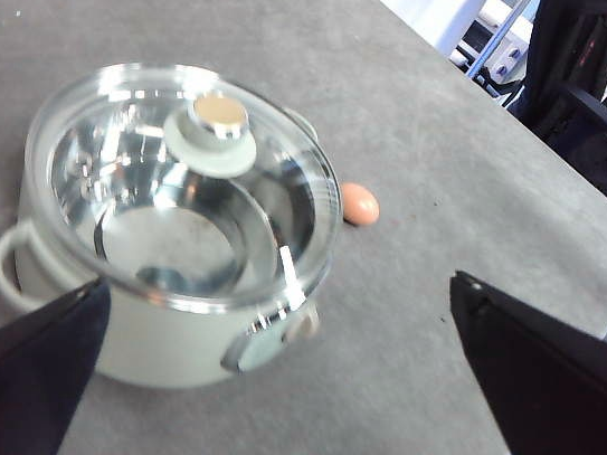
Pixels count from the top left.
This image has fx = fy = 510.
Question: If this photo were rotated 180 degrees, would the egg located at (360, 207) end up to the right or left of the lid?
Answer: left

Question: If you sort the lid and the egg located at (360, 207) by negative x ascending, which is at index 0, the lid or the egg located at (360, 207)?
Answer: the egg

